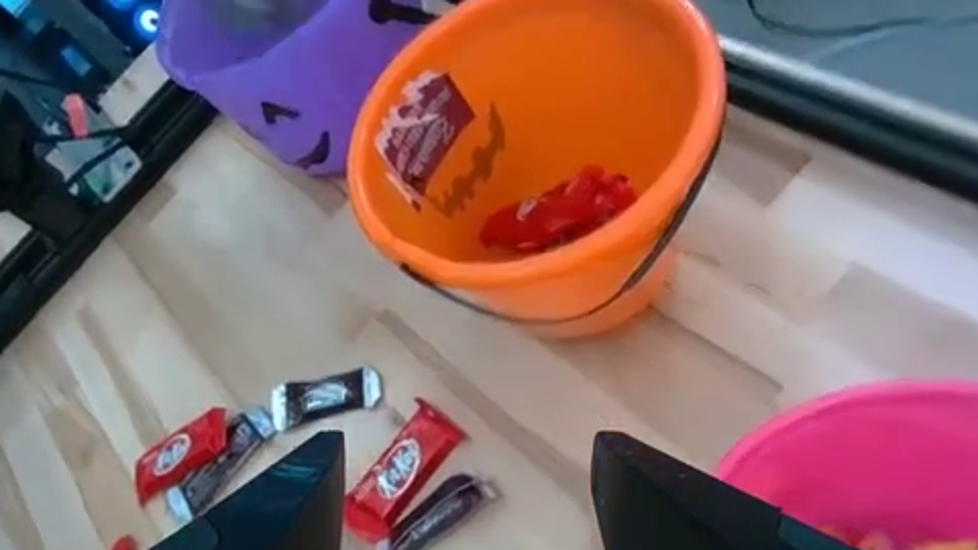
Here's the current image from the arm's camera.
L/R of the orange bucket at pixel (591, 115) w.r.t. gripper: right
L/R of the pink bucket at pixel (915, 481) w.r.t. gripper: right
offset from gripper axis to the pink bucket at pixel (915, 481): 172 millimeters to the right, 74 millimeters down
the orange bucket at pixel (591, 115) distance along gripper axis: 288 millimeters
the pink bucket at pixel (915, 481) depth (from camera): 244 millimeters
